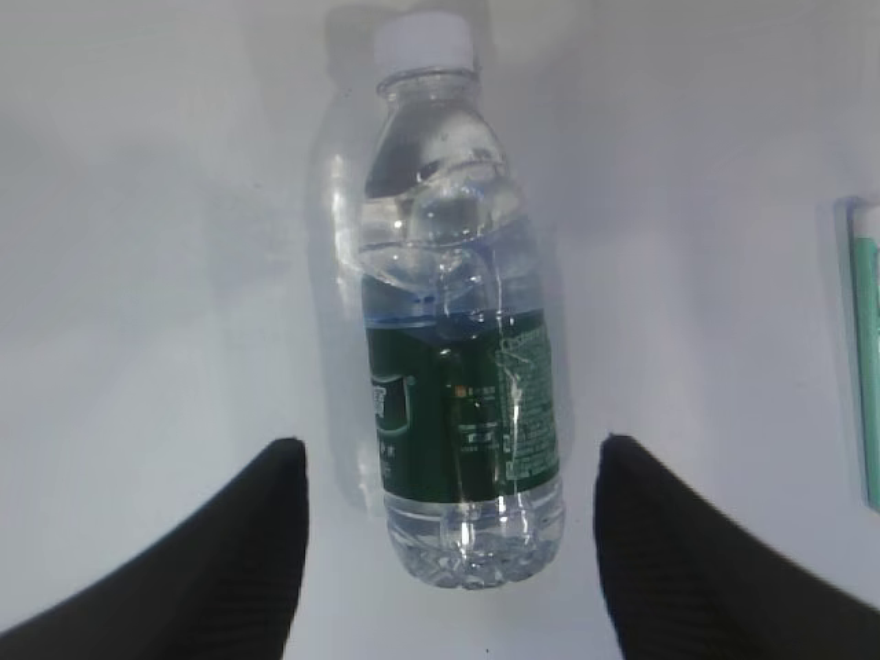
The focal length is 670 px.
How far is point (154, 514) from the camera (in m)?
0.25
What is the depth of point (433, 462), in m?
0.20
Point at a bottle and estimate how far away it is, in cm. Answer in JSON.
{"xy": [450, 285], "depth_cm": 20.1}
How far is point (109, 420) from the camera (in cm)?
24.6
